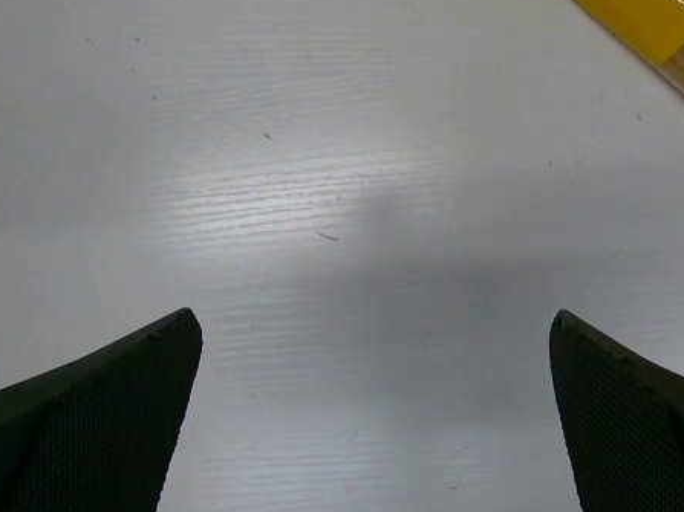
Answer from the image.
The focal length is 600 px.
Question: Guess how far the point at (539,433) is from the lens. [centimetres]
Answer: The point at (539,433) lies at roughly 30.1 cm from the camera.

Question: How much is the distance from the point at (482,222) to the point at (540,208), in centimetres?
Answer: The point at (540,208) lies at a distance from the point at (482,222) of about 3.0 cm.

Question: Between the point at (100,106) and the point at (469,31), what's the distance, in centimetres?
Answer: The straight-line distance between the point at (100,106) and the point at (469,31) is 18.3 cm.

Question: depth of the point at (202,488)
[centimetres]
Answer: The depth of the point at (202,488) is 31.3 cm.

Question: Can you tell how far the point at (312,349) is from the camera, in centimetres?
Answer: The point at (312,349) is at a depth of 30.4 cm.

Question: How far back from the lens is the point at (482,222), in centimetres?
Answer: The camera sees the point at (482,222) at a depth of 29.4 cm.

